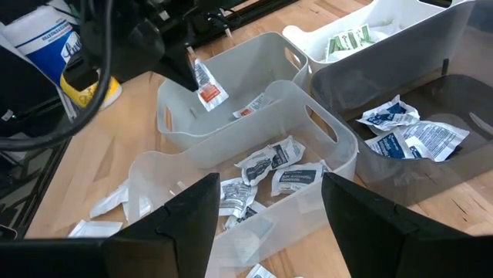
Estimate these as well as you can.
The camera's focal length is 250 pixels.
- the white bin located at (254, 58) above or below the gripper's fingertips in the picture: Above.
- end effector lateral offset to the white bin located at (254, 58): Left: 0.7 centimeters.
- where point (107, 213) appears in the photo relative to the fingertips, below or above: Below.
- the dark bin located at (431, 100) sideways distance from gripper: Right: 19.6 centimeters.
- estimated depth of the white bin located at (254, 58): 39.4 centimeters.
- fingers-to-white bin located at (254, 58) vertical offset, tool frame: Up: 3.6 centimeters.
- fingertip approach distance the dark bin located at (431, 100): 18.7 centimeters.
